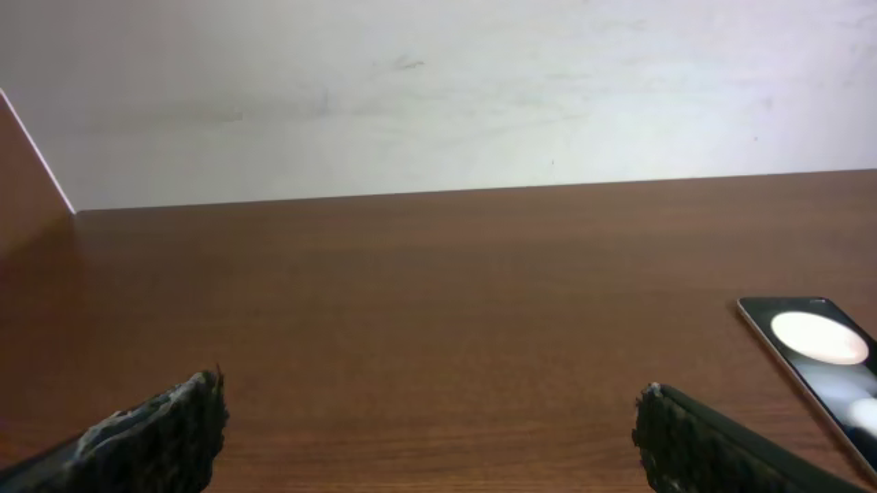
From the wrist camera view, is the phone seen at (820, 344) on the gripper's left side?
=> no
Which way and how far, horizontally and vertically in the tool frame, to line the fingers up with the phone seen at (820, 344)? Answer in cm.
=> It's 27.9 cm right and 13.4 cm down in the gripper's frame.
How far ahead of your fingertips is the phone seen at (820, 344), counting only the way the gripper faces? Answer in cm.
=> 18.9 cm ahead.
